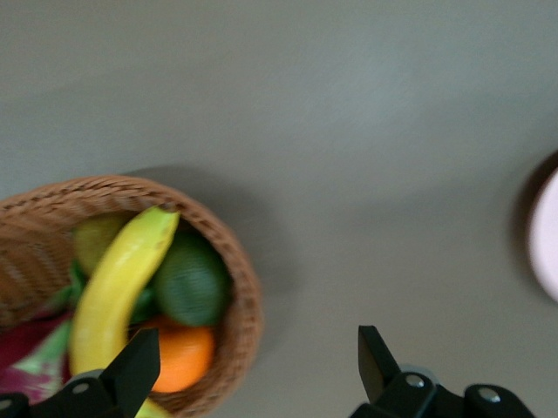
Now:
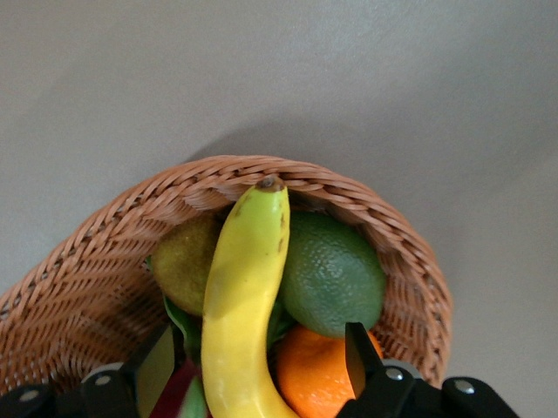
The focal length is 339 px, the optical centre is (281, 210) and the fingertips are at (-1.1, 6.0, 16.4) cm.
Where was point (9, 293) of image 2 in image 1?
out of view
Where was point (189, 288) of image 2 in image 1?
[93, 257]
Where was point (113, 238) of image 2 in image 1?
[55, 205]
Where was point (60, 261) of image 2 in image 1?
[9, 207]
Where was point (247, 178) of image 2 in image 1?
[158, 199]
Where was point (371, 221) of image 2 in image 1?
[225, 252]
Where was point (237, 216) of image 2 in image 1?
[139, 219]
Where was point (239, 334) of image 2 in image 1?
[110, 292]
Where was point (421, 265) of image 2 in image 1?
[247, 292]
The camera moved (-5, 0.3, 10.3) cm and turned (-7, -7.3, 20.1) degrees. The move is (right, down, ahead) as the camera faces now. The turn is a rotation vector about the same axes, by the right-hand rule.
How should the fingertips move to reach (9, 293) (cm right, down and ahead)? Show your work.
Same point in image 1: out of view, so can't triangulate
Depth by eye ≈ 19.5 cm
Right of the camera ≈ -15.9 cm
Down from the camera ≈ 4.9 cm
Offset = (right, down, depth) - fingertips = (-15.9, 4.9, 19.5) - (-1.1, 6.0, 16.4) = (-14.8, -1.1, 3.1) cm
Would the fingertips close on that exact spot? no
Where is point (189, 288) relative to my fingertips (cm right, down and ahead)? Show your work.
Same point in image 1: (93, 257)
Lens distortion: small, but the parallax is too slight for a reliable depth
Depth by eye ≈ 19.0 cm
Right of the camera = (x - centre x) * depth / focal length = (189 - 281) * 19.0 / 339 = -5.2 cm
Down from the camera = (y - centre y) * depth / focal length = (288 - 210) * 19.0 / 339 = 4.4 cm
Offset = (right, down, depth) - fingertips = (-5.2, 4.4, 19.0) - (-1.1, 6.0, 16.4) = (-4.1, -1.6, 2.6) cm
Would the fingertips close on that exact spot? no
